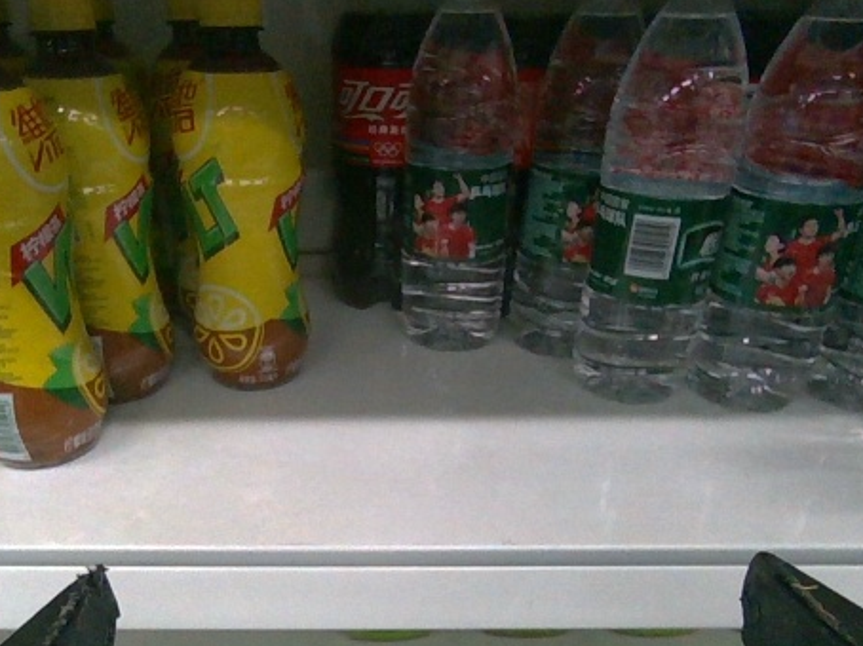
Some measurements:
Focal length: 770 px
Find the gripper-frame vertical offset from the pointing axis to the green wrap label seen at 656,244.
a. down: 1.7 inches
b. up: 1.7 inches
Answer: a
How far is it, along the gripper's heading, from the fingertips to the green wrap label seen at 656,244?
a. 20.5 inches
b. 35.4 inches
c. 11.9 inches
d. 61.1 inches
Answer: c
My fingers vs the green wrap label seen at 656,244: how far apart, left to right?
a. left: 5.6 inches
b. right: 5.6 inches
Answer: b
